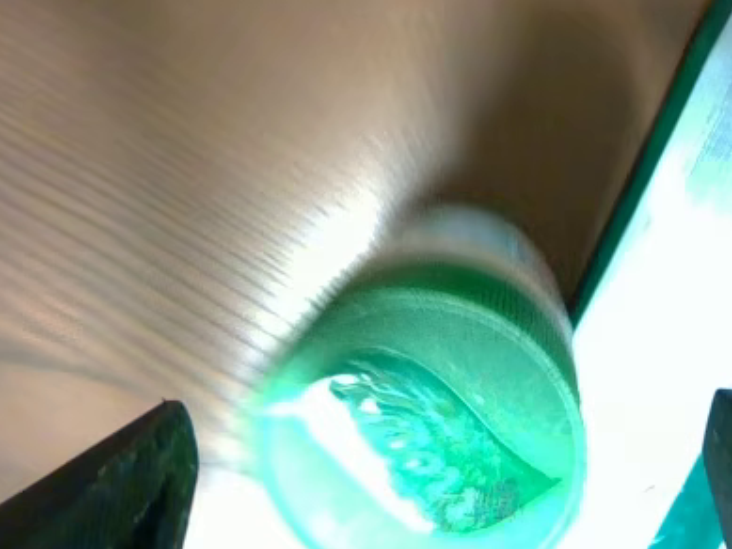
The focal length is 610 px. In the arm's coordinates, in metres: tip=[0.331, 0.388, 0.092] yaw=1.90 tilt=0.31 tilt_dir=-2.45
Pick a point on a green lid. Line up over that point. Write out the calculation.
Green lid: at (426, 439)
Where the gripper would land: (448, 405)
Offset right in the image: about -0.003 m
Offset up in the image: about -0.006 m
Image right, in the arm's axes = (cos(yaw), sin(yaw)) = (cos(1.90), sin(1.90)) = (-0.323, 0.946)
Image up, in the arm's axes = (-sin(yaw), cos(yaw)) = (-0.946, -0.323)
Move = offset right * image right + offset up * image up = -0.003 * (-0.323, 0.946) + (-0.006) * (-0.946, -0.323) = (0.007, -0.001) m
Goal = tip + move = (0.331, 0.388) + (0.007, -0.001) = (0.338, 0.387) m
Distance to move = sqrt(0.007^2 + (-0.001)^2) = 0.007 m
Already lined up (within 0.02 m)? 0.007 < 0.02, so yes
